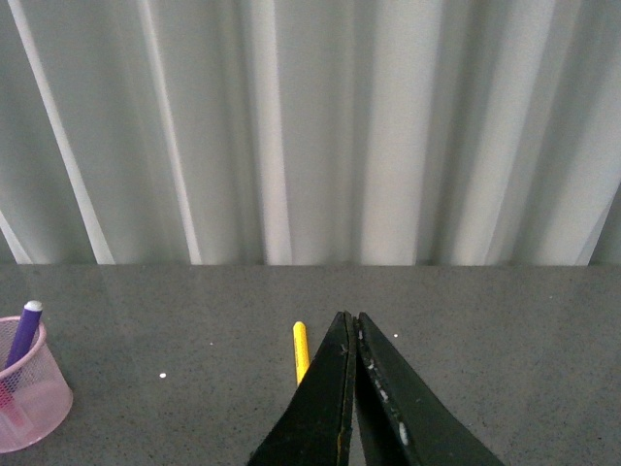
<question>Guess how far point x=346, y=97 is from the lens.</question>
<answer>Roughly 54.8 cm</answer>
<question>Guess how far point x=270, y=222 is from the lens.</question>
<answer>Roughly 61.9 cm</answer>
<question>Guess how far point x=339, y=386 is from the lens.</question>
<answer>Roughly 7.1 cm</answer>
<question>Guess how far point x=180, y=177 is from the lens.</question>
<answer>Roughly 57.0 cm</answer>
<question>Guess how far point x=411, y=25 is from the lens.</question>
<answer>Roughly 46.0 cm</answer>
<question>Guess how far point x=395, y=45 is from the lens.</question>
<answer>Roughly 47.6 cm</answer>
